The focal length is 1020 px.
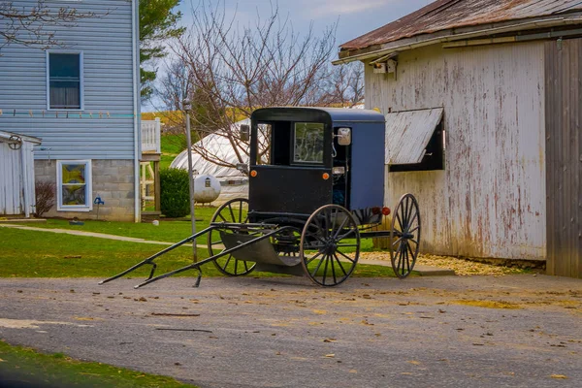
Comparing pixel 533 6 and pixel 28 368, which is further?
pixel 533 6

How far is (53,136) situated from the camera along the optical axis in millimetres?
30625

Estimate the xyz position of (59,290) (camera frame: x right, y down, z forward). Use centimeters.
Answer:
(-287, 120, 1262)

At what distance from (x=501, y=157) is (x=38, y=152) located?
17.0m

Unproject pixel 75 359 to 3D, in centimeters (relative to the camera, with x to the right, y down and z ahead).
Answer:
(-167, 128, 785)

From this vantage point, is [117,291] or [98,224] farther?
[98,224]

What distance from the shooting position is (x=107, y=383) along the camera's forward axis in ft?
22.8

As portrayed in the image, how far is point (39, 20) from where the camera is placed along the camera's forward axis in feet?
95.9

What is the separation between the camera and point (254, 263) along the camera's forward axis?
15789mm

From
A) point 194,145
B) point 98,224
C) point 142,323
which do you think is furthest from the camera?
point 194,145

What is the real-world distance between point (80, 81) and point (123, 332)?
73.0 ft

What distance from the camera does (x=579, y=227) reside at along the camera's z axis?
16.2 m

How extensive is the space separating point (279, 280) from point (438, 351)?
19.9ft

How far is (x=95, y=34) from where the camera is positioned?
30422mm

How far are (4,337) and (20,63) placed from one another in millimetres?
22521

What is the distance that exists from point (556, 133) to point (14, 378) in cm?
1191

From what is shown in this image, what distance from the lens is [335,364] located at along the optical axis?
820cm

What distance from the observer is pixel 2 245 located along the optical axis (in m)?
19.3

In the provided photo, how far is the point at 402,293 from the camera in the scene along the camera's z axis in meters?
13.6

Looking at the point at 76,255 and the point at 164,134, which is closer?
the point at 76,255

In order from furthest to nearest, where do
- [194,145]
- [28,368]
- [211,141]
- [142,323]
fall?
[211,141] → [194,145] → [142,323] → [28,368]

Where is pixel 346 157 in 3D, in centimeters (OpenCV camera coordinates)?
(81, -53, 1480)

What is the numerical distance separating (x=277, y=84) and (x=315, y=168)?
23170 mm
